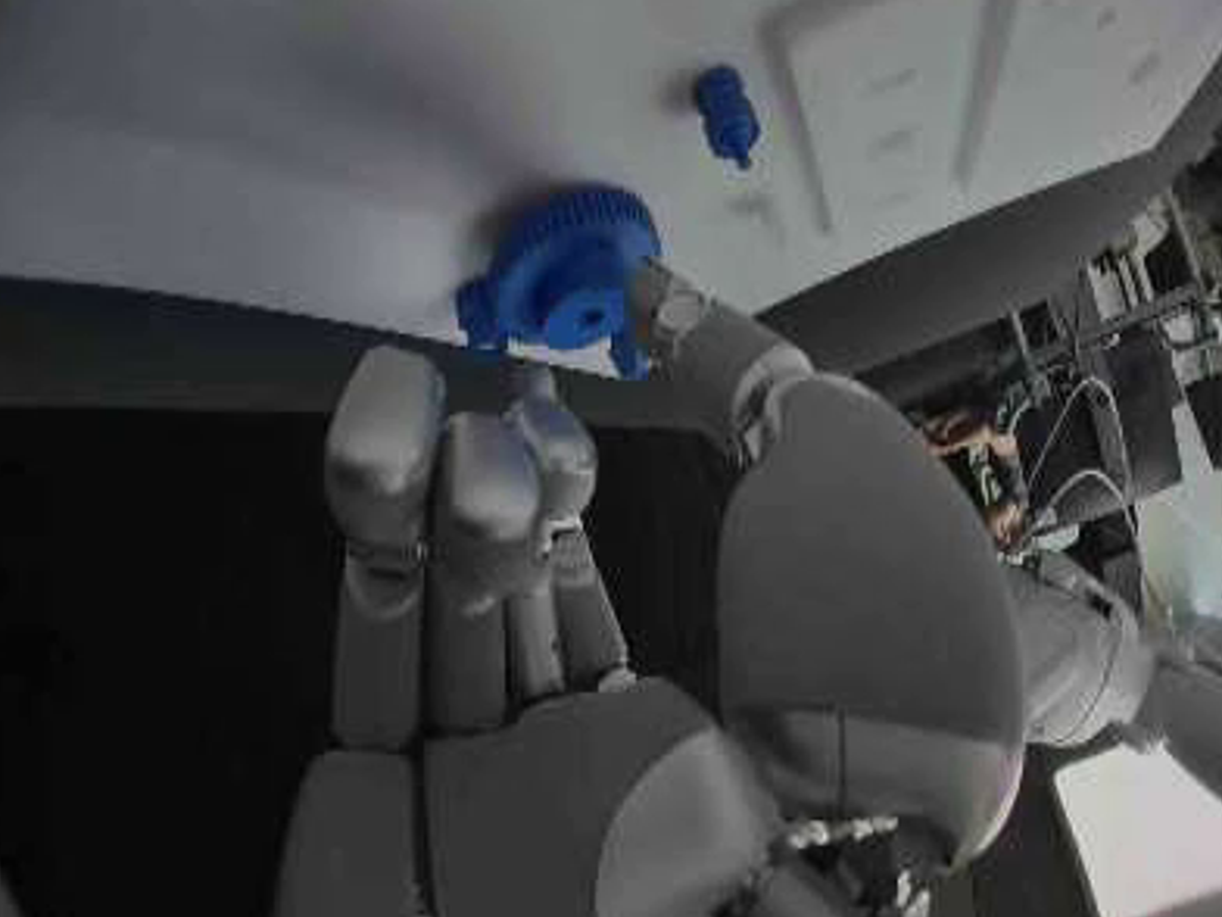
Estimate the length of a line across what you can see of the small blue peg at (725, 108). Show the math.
True size ≈ 2.4 cm
Edge pixels: (711, 66), (745, 170)
Size in the image = √((745 - 711)² + (170 - 66)²) = 109 px
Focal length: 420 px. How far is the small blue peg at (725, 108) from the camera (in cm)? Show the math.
Depth = focal length · true size / size in the image = 420 · 2.4 / 109 = 9.2 cm
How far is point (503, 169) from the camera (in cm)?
10.3
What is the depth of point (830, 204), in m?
0.143
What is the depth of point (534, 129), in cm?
9.4
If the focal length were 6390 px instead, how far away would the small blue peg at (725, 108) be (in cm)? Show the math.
Depth = focal length · true size / size in the image = 6390 · 2.4 / 109 = 140.7 cm
